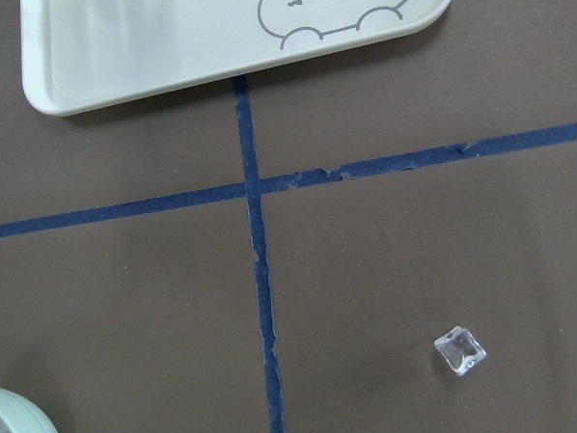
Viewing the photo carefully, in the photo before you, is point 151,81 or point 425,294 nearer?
point 425,294

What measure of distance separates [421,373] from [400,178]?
114 mm

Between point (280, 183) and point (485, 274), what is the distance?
0.13 m

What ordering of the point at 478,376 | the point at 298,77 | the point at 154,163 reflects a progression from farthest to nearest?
1. the point at 154,163
2. the point at 298,77
3. the point at 478,376

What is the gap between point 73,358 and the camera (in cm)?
31.4

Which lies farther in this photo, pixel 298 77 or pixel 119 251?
pixel 119 251

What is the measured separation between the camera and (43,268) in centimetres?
32.8

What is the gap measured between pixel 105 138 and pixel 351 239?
0.636 ft

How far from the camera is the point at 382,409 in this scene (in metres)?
0.26

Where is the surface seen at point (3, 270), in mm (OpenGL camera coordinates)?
(-217, -41, -338)

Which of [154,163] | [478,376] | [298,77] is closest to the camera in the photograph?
[478,376]

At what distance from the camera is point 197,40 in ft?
1.02

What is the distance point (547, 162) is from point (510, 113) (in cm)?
3.5

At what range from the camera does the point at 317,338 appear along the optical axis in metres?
0.27

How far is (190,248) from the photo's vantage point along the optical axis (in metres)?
0.30

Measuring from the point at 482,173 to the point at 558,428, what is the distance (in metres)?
0.14

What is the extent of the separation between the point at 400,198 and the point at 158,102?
0.595ft

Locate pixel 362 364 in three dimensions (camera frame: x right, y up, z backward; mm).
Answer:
(44, -87, -263)

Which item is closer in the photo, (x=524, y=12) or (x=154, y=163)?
(x=524, y=12)

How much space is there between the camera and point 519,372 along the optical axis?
0.24 m

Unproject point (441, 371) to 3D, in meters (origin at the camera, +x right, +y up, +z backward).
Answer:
(0.086, -0.088, -0.252)

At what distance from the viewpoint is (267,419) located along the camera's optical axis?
27.4 cm

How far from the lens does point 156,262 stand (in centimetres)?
30.5
